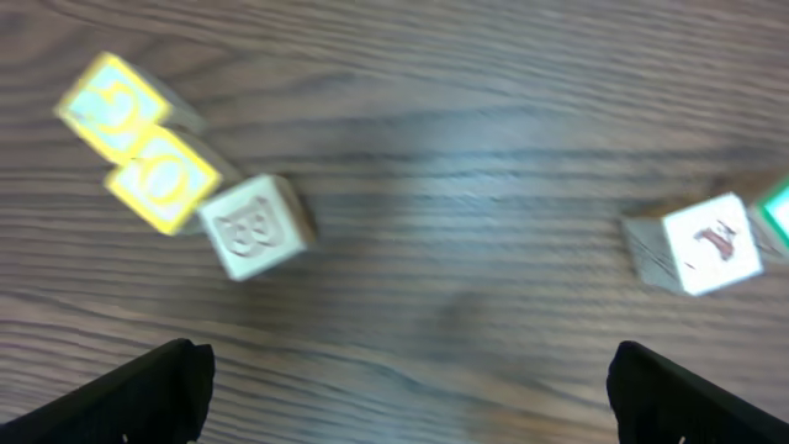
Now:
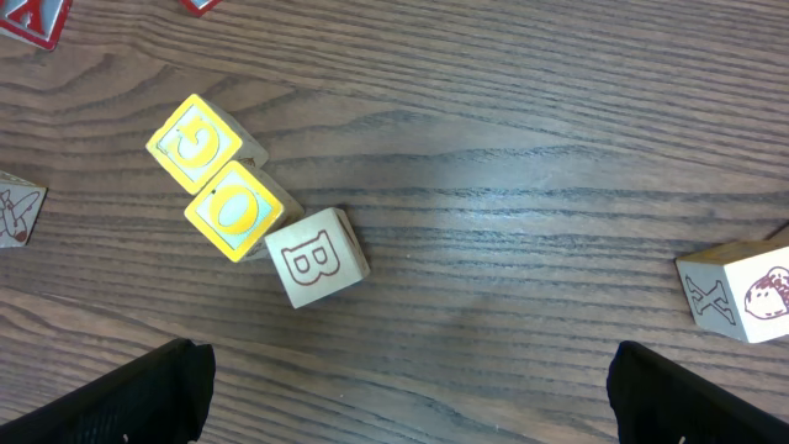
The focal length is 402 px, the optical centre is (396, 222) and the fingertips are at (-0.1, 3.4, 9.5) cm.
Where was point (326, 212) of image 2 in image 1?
[264, 179]
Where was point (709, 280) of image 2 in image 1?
[651, 236]
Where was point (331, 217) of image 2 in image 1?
[269, 184]
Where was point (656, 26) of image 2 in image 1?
out of view
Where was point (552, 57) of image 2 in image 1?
[498, 14]
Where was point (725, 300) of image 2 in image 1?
[666, 255]
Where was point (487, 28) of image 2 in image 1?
out of view
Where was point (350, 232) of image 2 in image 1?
[293, 200]
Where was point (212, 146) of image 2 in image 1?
[134, 110]
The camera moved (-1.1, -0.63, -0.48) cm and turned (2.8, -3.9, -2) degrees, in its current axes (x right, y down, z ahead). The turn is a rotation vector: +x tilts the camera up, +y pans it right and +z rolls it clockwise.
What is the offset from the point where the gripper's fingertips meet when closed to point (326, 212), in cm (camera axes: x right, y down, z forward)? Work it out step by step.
Same point in image 1: (264, 179)
Lens distortion: small
With the camera's turn undone = (264, 179) rotated by (-2.8, 3.9, 2) degrees = (295, 195)
Parallax in x = 295 - 326 = -31 px
Pixels from centre = 295 - 396 = -101 px
Depth = (focal length * move right - pixels from centre * move ahead) / parallax = (402 * (-1.1) - (-101) * (-0.48)) / (-31) = (-442.2 - 48.48) / (-31) = -490.68 / (-31) = 15.8 cm
Right of the camera = (x - centre x) * depth / focal length = (326 - 396) * 15.8 / 402 = -2.8 cm
Down from the camera = (y - centre y) * depth / focal length = (212 - 222) * 15.8 / 402 = -0.4 cm
From the fingertips = (right, down, depth) - fingertips = (-2.8, -0.4, 15.8) - (-0.1, 3.4, 9.5) = (-2.7, -3.8, 6.3) cm
Would the fingertips close on that exact spot? no
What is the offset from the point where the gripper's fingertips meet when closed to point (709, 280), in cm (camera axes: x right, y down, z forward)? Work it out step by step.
Same point in image 1: (651, 236)
Lens distortion: small, but the shift is too small to rely on once the turn is undone
Depth ~ 15.4 cm
Right of the camera ~ 12.2 cm
Down from the camera ~ 2.2 cm
From the fingertips = (right, down, depth) - fingertips = (12.2, 2.2, 15.4) - (-0.1, 3.4, 9.5) = (12.3, -1.2, 5.9) cm
Would the fingertips close on that exact spot? no
